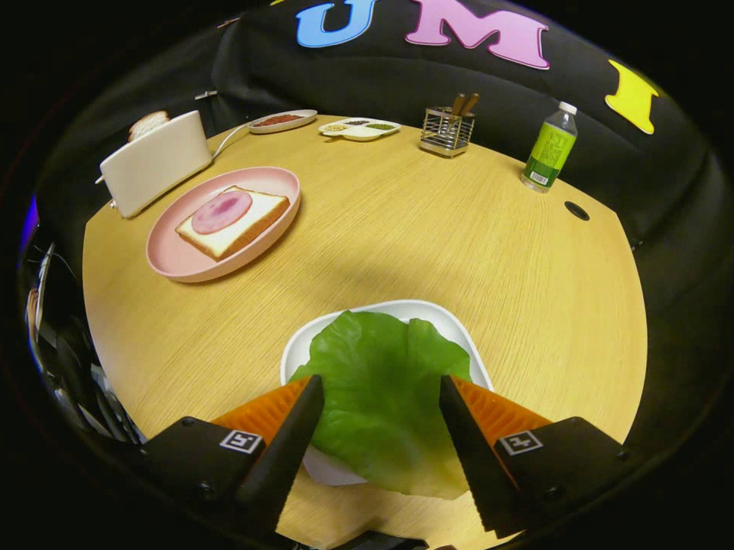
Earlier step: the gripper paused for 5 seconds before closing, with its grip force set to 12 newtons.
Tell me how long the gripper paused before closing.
The gripper paused for 5 seconds before closing.
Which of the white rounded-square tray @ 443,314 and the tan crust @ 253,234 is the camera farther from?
the tan crust
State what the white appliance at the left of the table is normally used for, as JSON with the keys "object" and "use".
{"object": "toaster", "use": "toasting slices of bread"}
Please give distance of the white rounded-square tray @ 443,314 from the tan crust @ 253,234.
18.8 centimeters
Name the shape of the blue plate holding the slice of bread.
The plate is pink, and it's round.
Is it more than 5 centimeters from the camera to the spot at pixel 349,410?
yep
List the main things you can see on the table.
Toaster, plates, bread, ham, lettuce, bottle, wire holder
